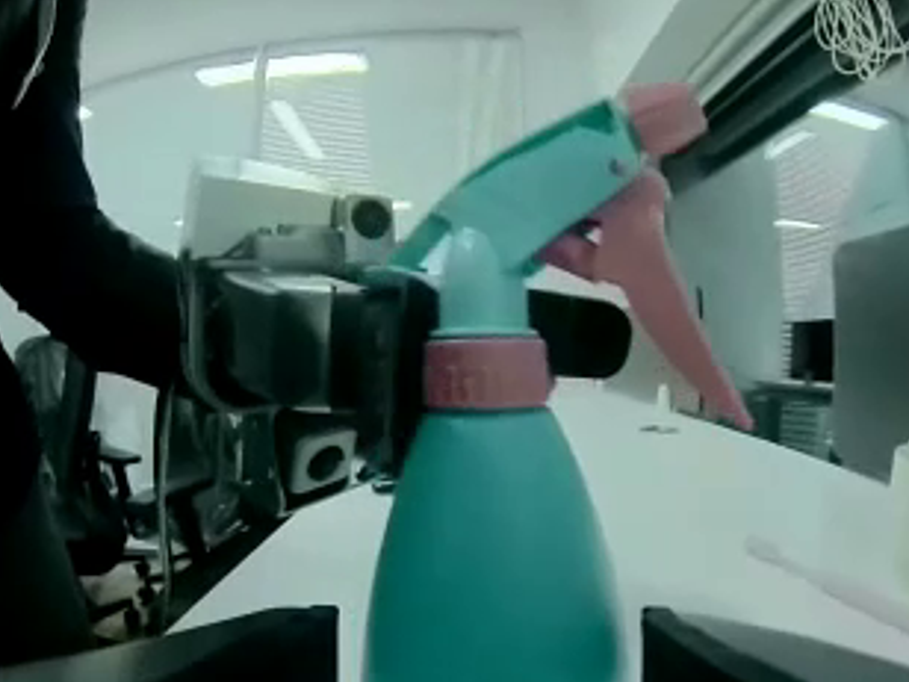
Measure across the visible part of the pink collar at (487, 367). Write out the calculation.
True size ~ 1.5 cm
Edge pixels: (486, 339), (489, 413)
Size in the image = sqrt((489 - 486)**2 + (413 - 339)**2) = 74 px
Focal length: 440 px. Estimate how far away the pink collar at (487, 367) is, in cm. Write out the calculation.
Distance from the camera = focal length * true size / size in the image = 440 * 1.5 / 74 = 8.9 cm
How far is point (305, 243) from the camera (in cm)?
16.1
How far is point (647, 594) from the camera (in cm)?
24.1
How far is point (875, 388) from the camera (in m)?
0.364
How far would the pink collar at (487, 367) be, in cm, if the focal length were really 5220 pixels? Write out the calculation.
Distance from the camera = focal length * true size / size in the image = 5220 * 1.5 / 74 = 105.8 cm
